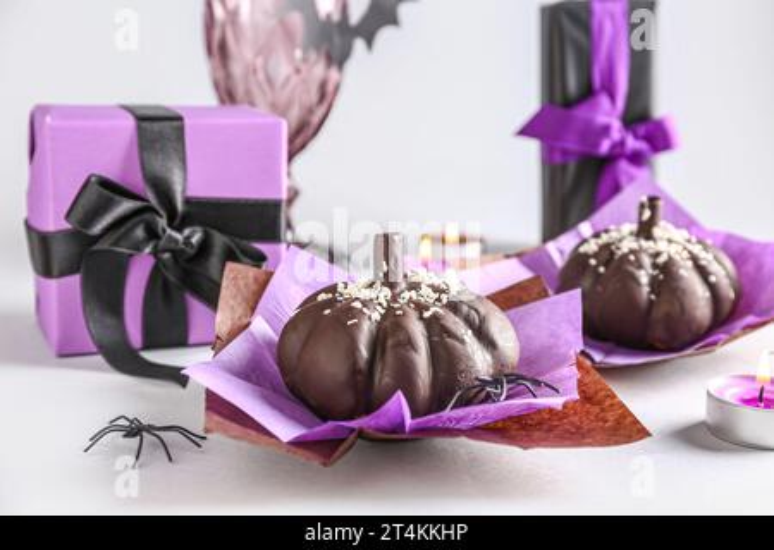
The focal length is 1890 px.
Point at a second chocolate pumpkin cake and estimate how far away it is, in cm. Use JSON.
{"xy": [651, 282], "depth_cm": 76.7}
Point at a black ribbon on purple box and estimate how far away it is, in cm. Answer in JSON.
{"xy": [159, 236], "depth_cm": 79.4}
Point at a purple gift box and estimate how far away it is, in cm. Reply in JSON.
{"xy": [114, 157], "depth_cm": 79.0}
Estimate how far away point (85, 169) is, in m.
0.787
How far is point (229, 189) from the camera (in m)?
0.808
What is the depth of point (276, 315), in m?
0.711
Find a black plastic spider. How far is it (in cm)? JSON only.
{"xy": [140, 433], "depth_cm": 67.8}
